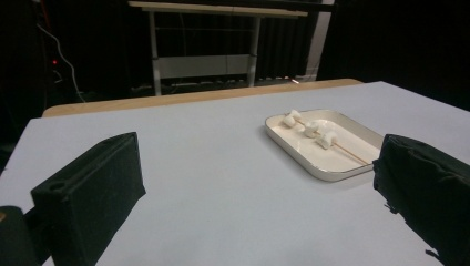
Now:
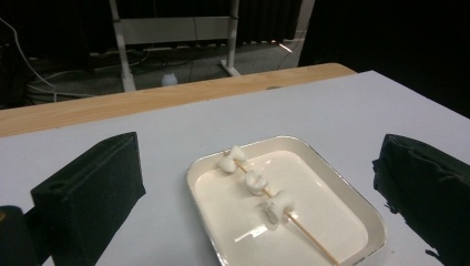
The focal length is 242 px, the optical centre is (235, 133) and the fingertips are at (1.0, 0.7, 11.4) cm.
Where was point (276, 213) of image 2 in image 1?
[327, 140]
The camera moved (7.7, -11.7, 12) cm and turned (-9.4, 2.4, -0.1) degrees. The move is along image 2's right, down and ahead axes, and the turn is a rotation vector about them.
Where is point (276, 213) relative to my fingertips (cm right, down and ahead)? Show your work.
Match in image 1: (327, 140)
Lens distortion: small
Without the rotation = (327, 140) rotated by (9.4, -2.4, 0.1) degrees = (316, 100)
Shift in y = 100 - 213 = -113 px
Pixels from centre = 100 - 133 = -33 px
Depth = (focal length * move down - pixels from centre * move ahead) / shift = (242 * (-11.7) - (-33) * 12) / (-113) = (-2831.4 - (-396)) / (-113) = -2435.4 / (-113) = 21.6 cm
Right of the camera = (x - centre x) * depth / focal length = (276 - 235) * 21.6 / 242 = 3.7 cm
Down from the camera = (y - centre y) * depth / focal length = (213 - 133) * 21.6 / 242 = 7.1 cm
Offset = (right, down, depth) - fingertips = (3.7, 7.1, 21.6) - (1.0, 0.7, 11.4) = (2.7, 6.4, 10.2) cm
Would closing now pinch that exact spot? no
